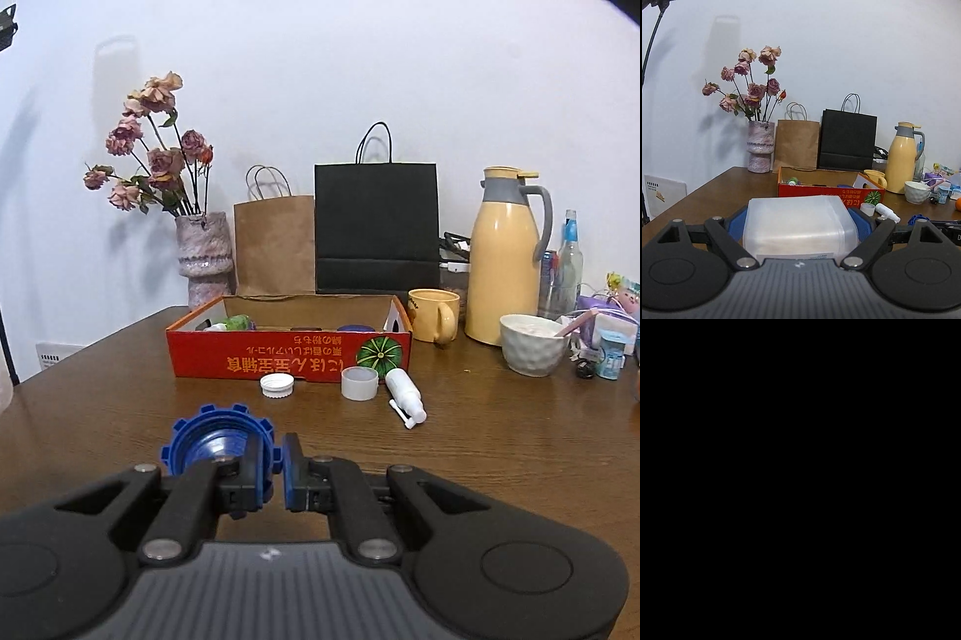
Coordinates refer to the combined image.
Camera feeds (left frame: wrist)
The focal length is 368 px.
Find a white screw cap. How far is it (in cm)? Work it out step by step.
Location: (276, 385)
Endpoints: (260, 386), (293, 386)
Size in pixels = 293 - 260 = 33 px
Physical size ≈ 4.0 cm
Distance from the camera = focal length × physical size / size in pixels = 368 × 4.0 / 33 = 44.6 cm
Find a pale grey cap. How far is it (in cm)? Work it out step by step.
Location: (360, 383)
Endpoints: (341, 383), (378, 383)
Size in pixels = 378 - 341 = 37 px
Physical size ≈ 4.4 cm
Distance from the camera = focal length × physical size / size in pixels = 368 × 4.4 / 37 = 43.8 cm
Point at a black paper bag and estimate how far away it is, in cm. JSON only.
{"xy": [376, 227], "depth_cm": 67.2}
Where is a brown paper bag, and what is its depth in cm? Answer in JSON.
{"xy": [273, 243], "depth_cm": 79.7}
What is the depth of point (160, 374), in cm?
53.0
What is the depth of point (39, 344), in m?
1.294
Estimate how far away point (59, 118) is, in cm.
91.0
